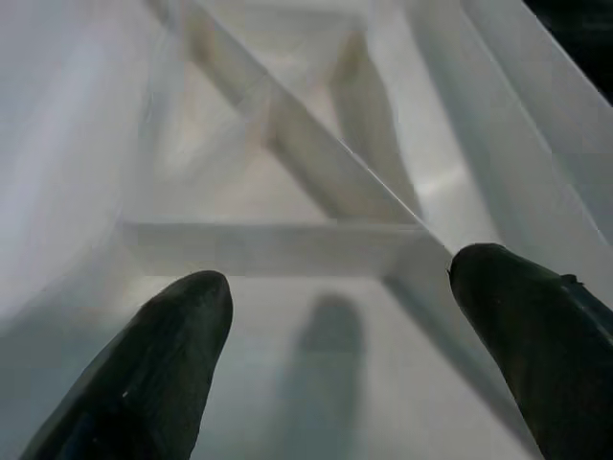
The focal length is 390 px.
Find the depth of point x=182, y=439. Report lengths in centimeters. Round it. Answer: around 7 cm
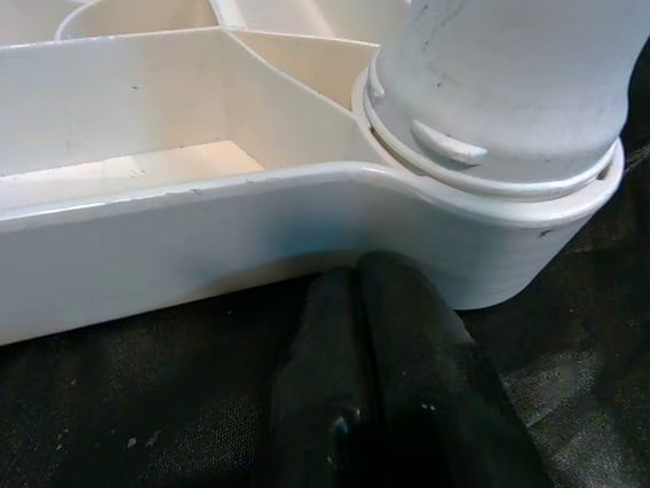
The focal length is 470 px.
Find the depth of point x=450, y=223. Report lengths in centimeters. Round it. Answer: around 8 cm
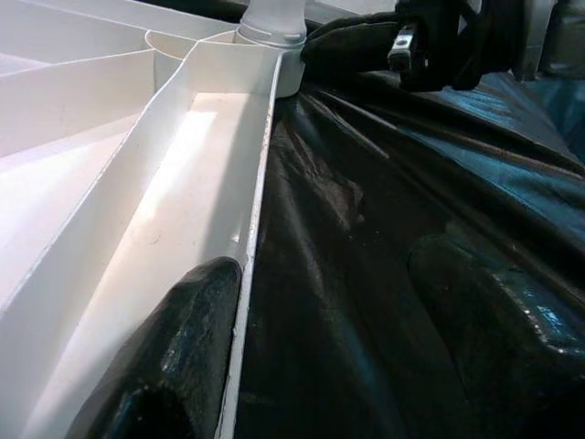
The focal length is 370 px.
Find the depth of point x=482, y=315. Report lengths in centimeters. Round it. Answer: around 7 cm
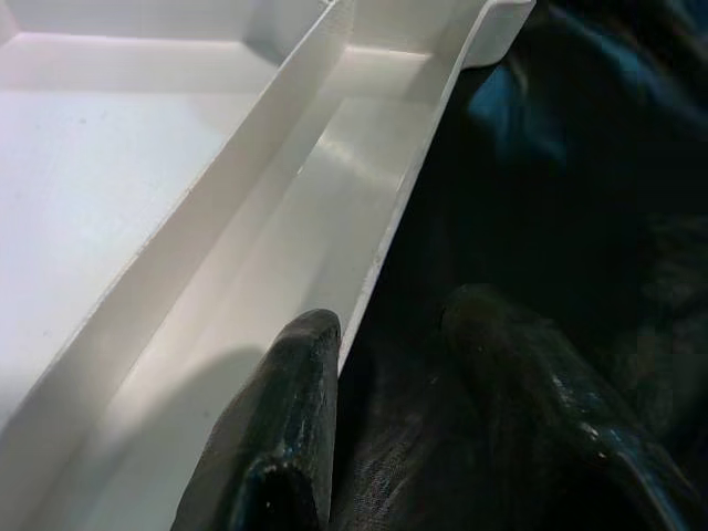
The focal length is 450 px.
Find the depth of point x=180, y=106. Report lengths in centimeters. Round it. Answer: around 22 cm
